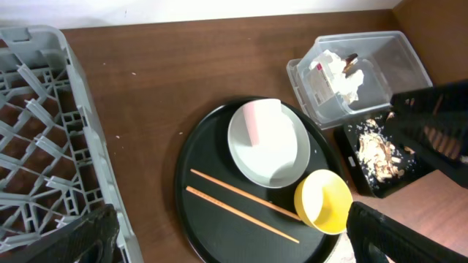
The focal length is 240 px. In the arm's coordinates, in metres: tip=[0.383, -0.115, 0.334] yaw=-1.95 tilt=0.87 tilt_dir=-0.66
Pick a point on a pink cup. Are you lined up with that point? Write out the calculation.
Pink cup: pixel (262, 122)
Where the gripper would land if lowered straight down: (170, 220)
Offset right in the picture ≈ 0.171 m
Offset up in the picture ≈ 0.200 m
Picture right, in the arm's axes = (cos(yaw), sin(yaw)) = (cos(-1.95), sin(-1.95)) = (-0.370, -0.929)
Picture up, in the arm's axes = (-sin(yaw), cos(yaw)) = (0.929, -0.370)
Move = offset right × picture right + offset up × picture up = 0.171 × (-0.370, -0.929) + 0.200 × (0.929, -0.370) = (0.123, -0.233) m
New position = tip + move = (0.383, -0.115) + (0.123, -0.233) = (0.506, -0.348) m
Distance to move = √(0.123² + (-0.233)²) = 0.263 m
Lined up (within 0.02 m)? 0.263 ≥ 0.02, so no
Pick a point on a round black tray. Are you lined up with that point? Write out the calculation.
Round black tray: pixel (208, 146)
Where the gripper would land if lowered straight down: (170, 220)
Offset right in the picture ≈ 0.059 m
Offset up in the picture ≈ 0.135 m
Picture right, in the arm's axes = (cos(yaw), sin(yaw)) = (cos(-1.95), sin(-1.95)) = (-0.370, -0.929)
Picture up, in the arm's axes = (-sin(yaw), cos(yaw)) = (0.929, -0.370)
Move = offset right × picture right + offset up × picture up = 0.059 × (-0.370, -0.929) + 0.135 × (0.929, -0.370) = (0.104, -0.105) m
New position = tip + move = (0.383, -0.115) + (0.104, -0.105) = (0.487, -0.220) m
Distance to move = √(0.104² + (-0.105)²) = 0.148 m
Lined up (within 0.02 m)? 0.148 ≥ 0.02, so no
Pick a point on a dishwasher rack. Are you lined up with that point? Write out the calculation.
Dishwasher rack: pixel (44, 146)
Where the gripper would land if lowered straight down: (170, 220)
Offset right in the picture ≈ -0.176 m
Offset up in the picture ≈ 0.089 m
Picture right, in the arm's axes = (cos(yaw), sin(yaw)) = (cos(-1.95), sin(-1.95)) = (-0.370, -0.929)
Picture up, in the arm's axes = (-sin(yaw), cos(yaw)) = (0.929, -0.370)
Move = offset right × picture right + offset up × picture up = -0.176 × (-0.370, -0.929) + 0.089 × (0.929, -0.370) = (0.148, 0.131) m
New position = tip + move = (0.383, -0.115) + (0.148, 0.131) = (0.531, 0.016) m
Distance to move = √(0.148² + 0.131²) = 0.198 m
Lined up (within 0.02 m)? 0.198 ≥ 0.02, so no
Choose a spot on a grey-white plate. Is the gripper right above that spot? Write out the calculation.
Grey-white plate: pixel (281, 164)
Where the gripper would land if lowered straight down: (170, 220)
Offset right in the picture ≈ 0.217 m
Offset up in the picture ≈ 0.112 m
Picture right, in the arm's axes = (cos(yaw), sin(yaw)) = (cos(-1.95), sin(-1.95)) = (-0.370, -0.929)
Picture up, in the arm's axes = (-sin(yaw), cos(yaw)) = (0.929, -0.370)
Move = offset right × picture right + offset up × picture up = 0.217 × (-0.370, -0.929) + 0.112 × (0.929, -0.370) = (0.024, -0.243) m
New position = tip + move = (0.383, -0.115) + (0.024, -0.243) = (0.407, -0.358) m
Distance to move = √(0.024² + (-0.243)²) = 0.244 m
Lined up (within 0.02 m)? 0.244 ≥ 0.02, so no
